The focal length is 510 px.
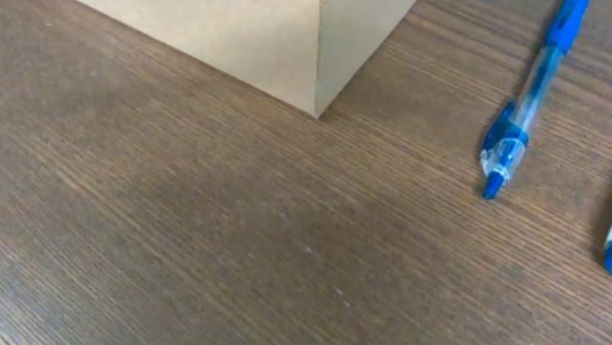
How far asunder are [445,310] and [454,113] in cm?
9.4

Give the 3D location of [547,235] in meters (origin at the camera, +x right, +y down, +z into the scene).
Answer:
(0.093, 0.025, 0.211)

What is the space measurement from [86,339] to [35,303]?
0.03 meters

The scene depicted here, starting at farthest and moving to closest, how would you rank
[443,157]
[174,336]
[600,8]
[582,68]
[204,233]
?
[600,8]
[582,68]
[443,157]
[204,233]
[174,336]

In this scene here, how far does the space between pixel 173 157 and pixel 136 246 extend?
1.80 inches

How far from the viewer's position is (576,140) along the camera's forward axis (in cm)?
23.5

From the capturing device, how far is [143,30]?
0.890ft

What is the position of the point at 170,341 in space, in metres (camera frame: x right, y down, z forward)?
(-0.051, 0.063, 0.185)

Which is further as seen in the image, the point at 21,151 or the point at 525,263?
the point at 21,151

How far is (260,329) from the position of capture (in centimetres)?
18.8

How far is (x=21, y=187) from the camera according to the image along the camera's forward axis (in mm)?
222

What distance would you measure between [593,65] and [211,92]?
7.16 inches

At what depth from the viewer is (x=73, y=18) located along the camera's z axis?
0.28 meters

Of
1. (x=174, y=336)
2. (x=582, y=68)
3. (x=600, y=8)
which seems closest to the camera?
(x=174, y=336)

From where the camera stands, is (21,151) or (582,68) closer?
(21,151)

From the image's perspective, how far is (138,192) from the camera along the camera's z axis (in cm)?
22.0

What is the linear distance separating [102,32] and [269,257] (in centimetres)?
16.6

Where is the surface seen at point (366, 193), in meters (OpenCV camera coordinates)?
(0.024, 0.009, 0.220)

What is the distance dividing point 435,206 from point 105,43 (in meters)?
0.19

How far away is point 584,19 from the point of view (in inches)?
10.87

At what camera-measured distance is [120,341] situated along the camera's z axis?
18.5cm

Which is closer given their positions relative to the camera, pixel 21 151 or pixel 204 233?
pixel 204 233

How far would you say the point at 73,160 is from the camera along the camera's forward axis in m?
0.23
